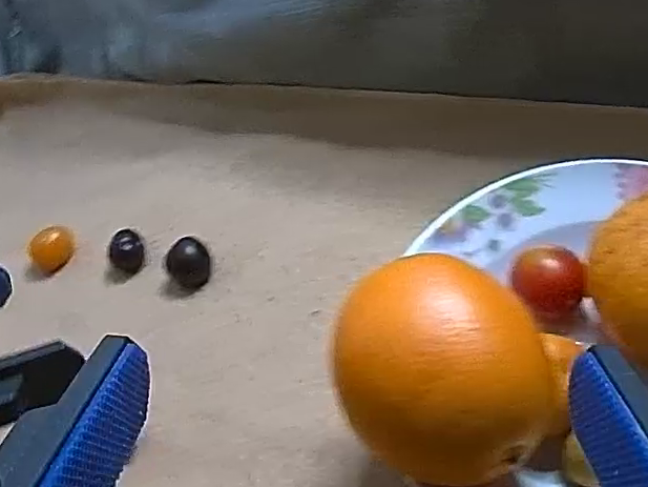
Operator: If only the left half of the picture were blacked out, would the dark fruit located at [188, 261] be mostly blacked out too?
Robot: yes
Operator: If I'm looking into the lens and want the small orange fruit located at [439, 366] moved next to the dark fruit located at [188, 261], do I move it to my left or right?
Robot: right
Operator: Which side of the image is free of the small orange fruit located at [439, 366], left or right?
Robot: left
